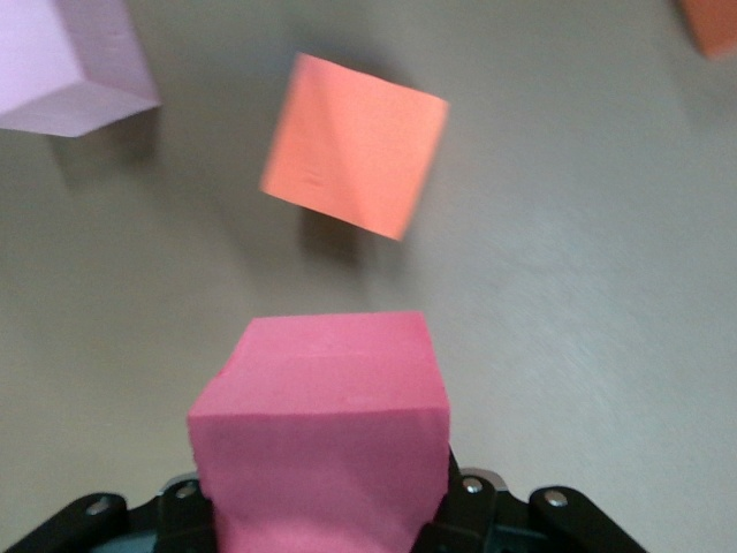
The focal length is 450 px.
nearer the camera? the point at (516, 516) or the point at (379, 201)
The point at (516, 516).
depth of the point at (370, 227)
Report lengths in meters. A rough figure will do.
About 0.19 m.
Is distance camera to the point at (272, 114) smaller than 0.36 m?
Yes.
